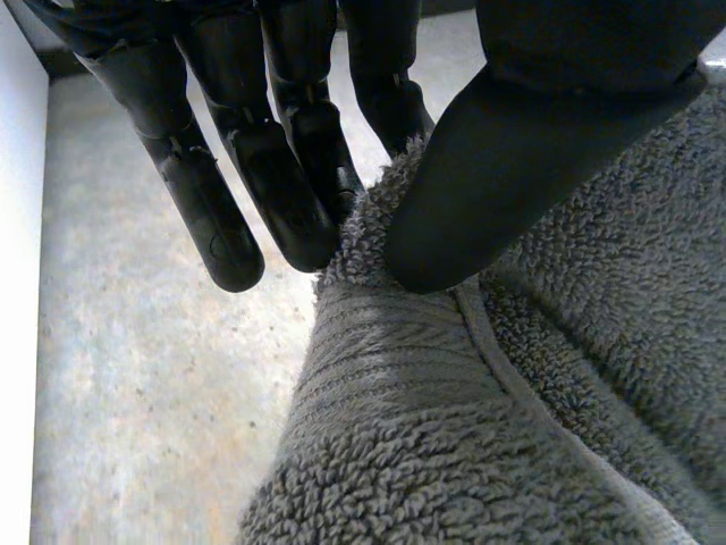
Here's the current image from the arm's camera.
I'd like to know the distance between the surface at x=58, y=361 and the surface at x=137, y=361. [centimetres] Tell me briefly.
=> roughly 13.0 cm
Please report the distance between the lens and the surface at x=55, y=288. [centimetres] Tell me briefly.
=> 78.8 cm or so.
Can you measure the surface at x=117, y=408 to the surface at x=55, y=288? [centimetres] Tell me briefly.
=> Just about 28.1 cm.
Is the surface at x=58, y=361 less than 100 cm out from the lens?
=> Yep.
